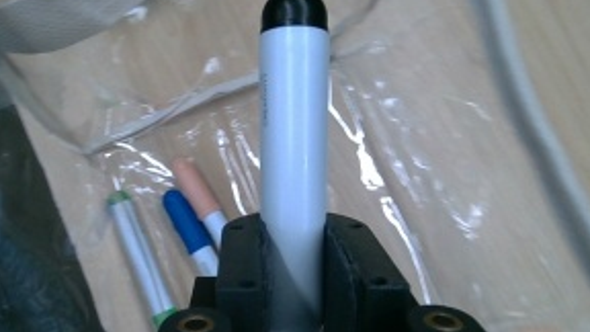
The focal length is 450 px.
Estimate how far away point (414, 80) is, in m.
0.339
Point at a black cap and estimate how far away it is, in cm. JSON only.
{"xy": [293, 9], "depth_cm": 9.4}
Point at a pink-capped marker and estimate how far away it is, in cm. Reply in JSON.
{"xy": [191, 183], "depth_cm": 31.4}
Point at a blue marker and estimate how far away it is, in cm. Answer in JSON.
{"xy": [191, 232], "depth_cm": 30.0}
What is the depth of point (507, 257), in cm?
31.9
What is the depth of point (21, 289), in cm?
34.3
